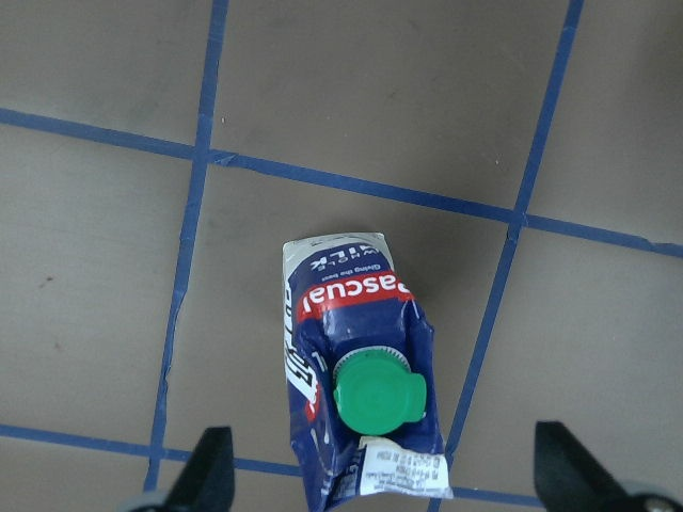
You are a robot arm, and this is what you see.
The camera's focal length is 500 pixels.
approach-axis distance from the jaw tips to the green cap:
2.9 centimetres
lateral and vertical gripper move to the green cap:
Right by 0.2 centimetres, up by 0.1 centimetres
